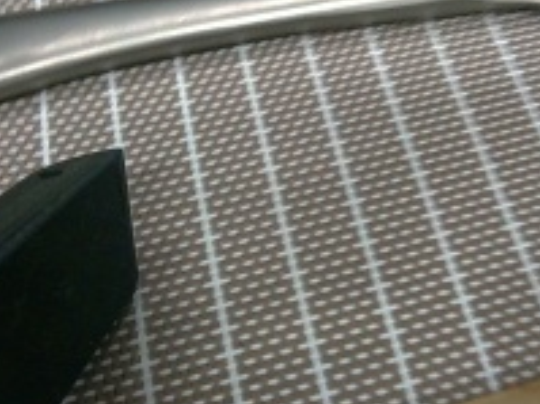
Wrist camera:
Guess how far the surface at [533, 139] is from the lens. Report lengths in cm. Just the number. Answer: 10.4
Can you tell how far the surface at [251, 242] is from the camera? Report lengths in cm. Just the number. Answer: 10.3
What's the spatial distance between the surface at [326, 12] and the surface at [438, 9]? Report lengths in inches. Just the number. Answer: 0.9
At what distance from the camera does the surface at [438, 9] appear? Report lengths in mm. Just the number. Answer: 113
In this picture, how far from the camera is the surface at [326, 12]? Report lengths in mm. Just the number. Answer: 114
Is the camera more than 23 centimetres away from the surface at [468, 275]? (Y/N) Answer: N
